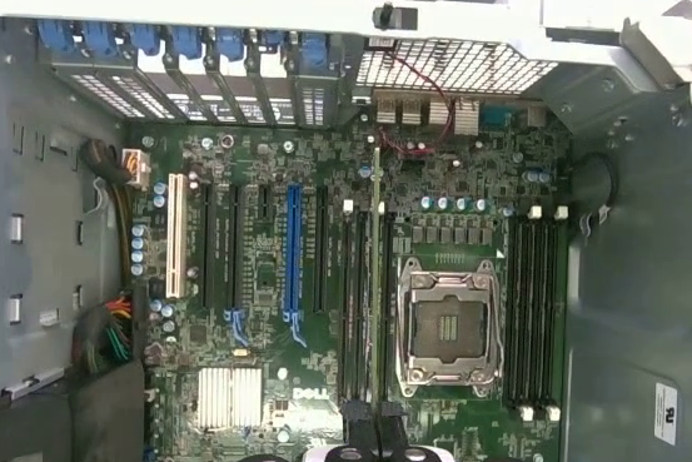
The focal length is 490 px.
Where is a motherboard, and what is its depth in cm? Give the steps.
Position in the image: (273, 234)
Edge pixels: (148, 309), (564, 293)
Span in the image = √((564 − 148)² + (309 − 293)²) = 416 px
Actual span ≈ 30.7 cm
Distance from the camera = focal length × actual span ÷ span in the image = 490 × 30.7 ÷ 416 = 36.2 cm
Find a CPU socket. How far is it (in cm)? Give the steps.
Position in the image: (448, 309)
Edge pixels: (449, 272), (449, 385)
Span in the image = 385 − 272 = 113 px
Actual span ≈ 8.4 cm
Distance from the camera = focal length × actual span ÷ span in the image = 490 × 8.4 ÷ 113 = 36.4 cm
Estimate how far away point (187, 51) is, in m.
0.239
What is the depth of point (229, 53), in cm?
24.0
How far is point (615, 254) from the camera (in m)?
0.320
